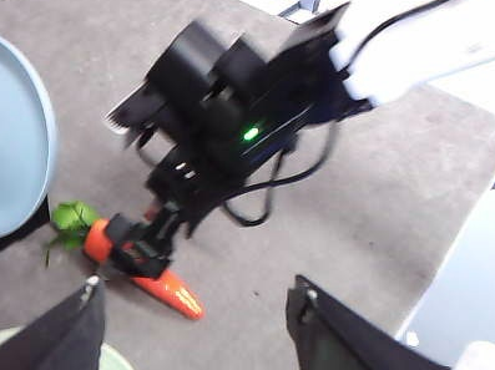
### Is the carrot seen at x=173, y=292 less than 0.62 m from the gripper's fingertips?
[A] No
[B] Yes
[B]

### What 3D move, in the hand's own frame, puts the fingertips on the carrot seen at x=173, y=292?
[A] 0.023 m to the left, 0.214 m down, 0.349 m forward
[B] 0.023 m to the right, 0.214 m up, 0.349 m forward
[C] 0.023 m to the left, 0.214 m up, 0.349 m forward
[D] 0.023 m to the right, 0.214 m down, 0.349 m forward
[A]

